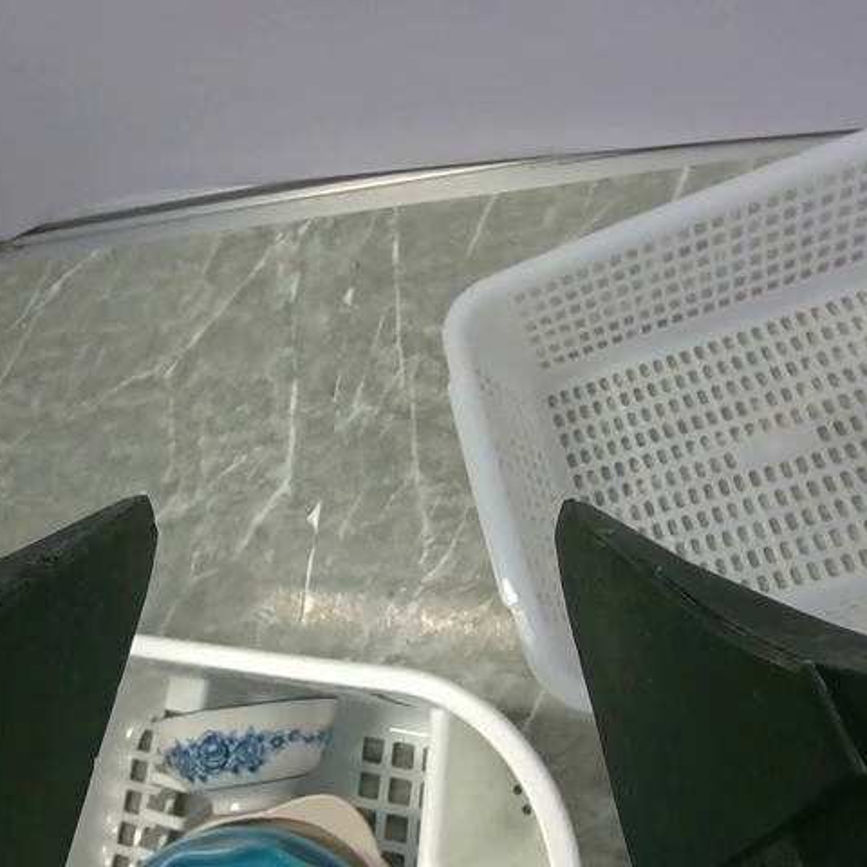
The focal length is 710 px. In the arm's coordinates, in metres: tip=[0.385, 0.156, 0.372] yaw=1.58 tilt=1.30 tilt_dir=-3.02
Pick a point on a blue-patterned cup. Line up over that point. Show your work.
Blue-patterned cup: pixel (244, 754)
Where the gripper would land: (561, 642)
Gap right in the image ≈ -0.182 m
Gap up in the image ≈ -0.055 m
Image right, in the arm's axes = (cos(yaw), sin(yaw)) = (cos(1.58), sin(1.58)) = (-0.009, 1.000)
Image up, in the arm's axes = (-sin(yaw), cos(yaw)) = (-1.000, -0.009)
Move = gap right · image right + gap up · image up = -0.182 · (-0.009, 1.000) + (-0.055) · (-1.000, -0.009) = (0.057, -0.182) m
New position = tip + move = (0.385, 0.156) + (0.057, -0.182) = (0.442, -0.026) m
Distance to move = √(0.057² + (-0.182)²) = 0.191 m
Lined up to begin with (within 0.02 m)? 0.191 ≥ 0.02, so no
